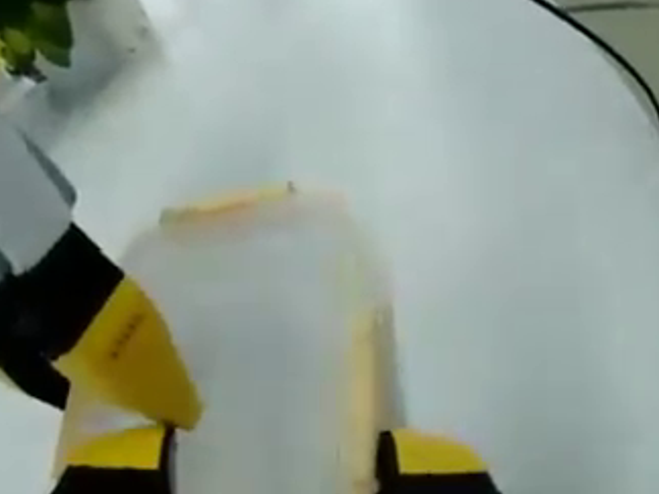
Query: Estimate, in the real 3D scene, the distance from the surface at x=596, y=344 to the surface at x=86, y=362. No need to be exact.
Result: 19 cm
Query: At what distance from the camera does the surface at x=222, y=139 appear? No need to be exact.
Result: 32 cm
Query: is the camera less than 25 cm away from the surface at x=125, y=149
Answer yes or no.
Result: No
